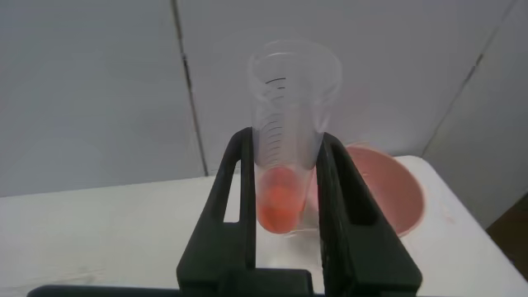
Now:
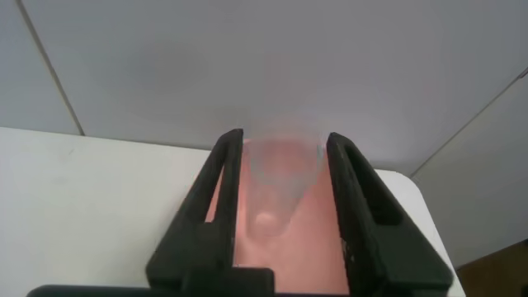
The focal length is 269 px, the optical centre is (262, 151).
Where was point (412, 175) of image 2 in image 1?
[423, 157]
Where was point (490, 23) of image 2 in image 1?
[439, 63]
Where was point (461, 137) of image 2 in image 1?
[447, 124]
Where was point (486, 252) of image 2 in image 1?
[502, 208]
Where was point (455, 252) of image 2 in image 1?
[477, 213]
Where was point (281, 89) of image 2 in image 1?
[331, 121]
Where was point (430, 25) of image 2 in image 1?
[408, 71]
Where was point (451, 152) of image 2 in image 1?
[444, 135]
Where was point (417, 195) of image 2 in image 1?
[430, 169]
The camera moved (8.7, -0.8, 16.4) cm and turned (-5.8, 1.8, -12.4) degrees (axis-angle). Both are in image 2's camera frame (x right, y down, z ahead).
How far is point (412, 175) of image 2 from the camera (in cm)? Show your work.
Same point in image 1: (423, 157)
Lens distortion: small
With the camera's turn undone = (423, 157) rotated by (5.8, -1.8, 12.4) degrees = (409, 163)
Parallax in y = 163 - 175 = -12 px
Pixels from centre = 163 - 151 = 12 px
Depth = (focal length * move down - pixels from centre * move ahead) / parallax = (269 * (-0.8) - 12 * 16.4) / (-12) = (-215.2 - 196.8) / (-12) = -412 / (-12) = 34.3 cm
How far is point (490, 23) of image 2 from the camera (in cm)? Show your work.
Same point in image 1: (439, 63)
Lens distortion: small
With the camera's turn undone = (439, 63) rotated by (5.8, -1.8, 12.4) degrees = (450, 75)
Parallax in y = 75 - 23 = 52 px
Pixels from centre = 75 - 151 = -76 px
Depth = (focal length * move down - pixels from centre * move ahead) / parallax = (269 * (-0.8) - (-76) * 16.4) / 52 = (-215.2 - (-1246.4)) / 52 = 1031.2 / 52 = 19.8 cm
